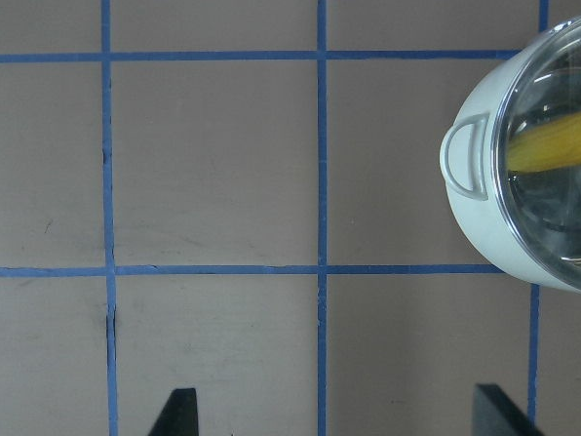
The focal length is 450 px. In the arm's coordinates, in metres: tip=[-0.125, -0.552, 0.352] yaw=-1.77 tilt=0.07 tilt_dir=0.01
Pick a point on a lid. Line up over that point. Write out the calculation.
Lid: pixel (550, 130)
Going straight down, the gripper lands at: (312, 275)
Offset right in the image: about 0.222 m
Offset up in the image: about 0.144 m
Image right, in the arm's axes = (cos(yaw), sin(yaw)) = (cos(-1.77), sin(-1.77)) = (-0.198, -0.980)
Image up, in the arm's axes = (-sin(yaw), cos(yaw)) = (0.980, -0.198)
Move = offset right * image right + offset up * image up = 0.222 * (-0.198, -0.980) + 0.144 * (0.980, -0.198) = (0.097, -0.246) m
Goal = tip + move = (-0.125, -0.552) + (0.097, -0.246) = (-0.028, -0.798) m
Distance to move = sqrt(0.097^2 + (-0.246)^2) = 0.264 m
Lined up already (within 0.02 m)? 0.264 >= 0.02, so no
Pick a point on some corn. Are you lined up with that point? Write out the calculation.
Corn: pixel (571, 140)
Going straight down, the gripper lands at: (312, 275)
Offset right in the image: about 0.238 m
Offset up in the image: about 0.133 m
Image right, in the arm's axes = (cos(yaw), sin(yaw)) = (cos(-1.77), sin(-1.77)) = (-0.198, -0.980)
Image up, in the arm's axes = (-sin(yaw), cos(yaw)) = (0.980, -0.198)
Move = offset right * image right + offset up * image up = 0.238 * (-0.198, -0.980) + 0.133 * (0.980, -0.198) = (0.083, -0.260) m
Goal = tip + move = (-0.125, -0.552) + (0.083, -0.260) = (-0.042, -0.812) m
Distance to move = sqrt(0.083^2 + (-0.260)^2) = 0.273 m
Lined up (within 0.02 m)? 0.273 >= 0.02, so no
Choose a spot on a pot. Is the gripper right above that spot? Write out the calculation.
Pot: pixel (523, 144)
Going straight down, the gripper lands at: (312, 275)
Offset right in the image: about 0.198 m
Offset up in the image: about 0.131 m
Image right, in the arm's axes = (cos(yaw), sin(yaw)) = (cos(-1.77), sin(-1.77)) = (-0.198, -0.980)
Image up, in the arm's axes = (-sin(yaw), cos(yaw)) = (0.980, -0.198)
Move = offset right * image right + offset up * image up = 0.198 * (-0.198, -0.980) + 0.131 * (0.980, -0.198) = (0.089, -0.220) m
Goal = tip + move = (-0.125, -0.552) + (0.089, -0.220) = (-0.036, -0.772) m
Distance to move = sqrt(0.089^2 + (-0.220)^2) = 0.237 m
Lined up (within 0.02 m)? 0.237 >= 0.02, so no
